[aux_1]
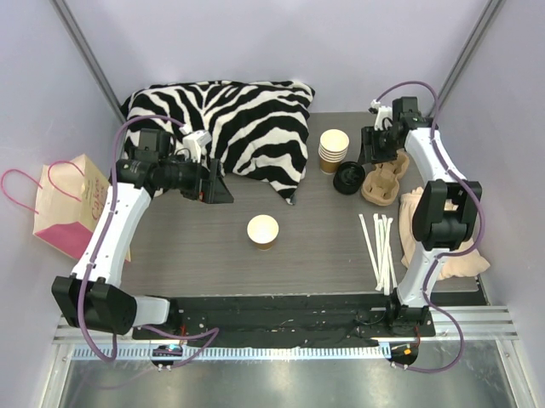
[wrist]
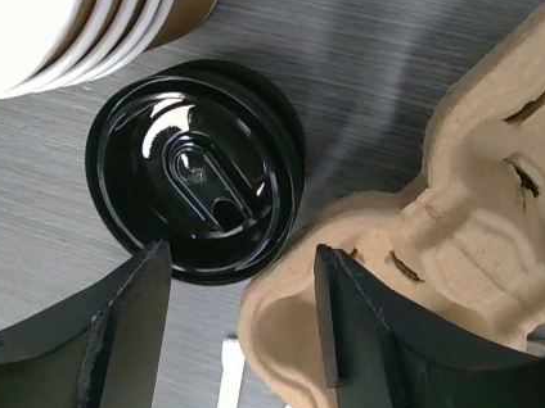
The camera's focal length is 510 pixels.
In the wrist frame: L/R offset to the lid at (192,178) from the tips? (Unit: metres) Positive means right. -0.023
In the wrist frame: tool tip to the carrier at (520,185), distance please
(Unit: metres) 0.135
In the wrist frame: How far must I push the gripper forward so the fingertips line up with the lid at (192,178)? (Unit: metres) 0.063
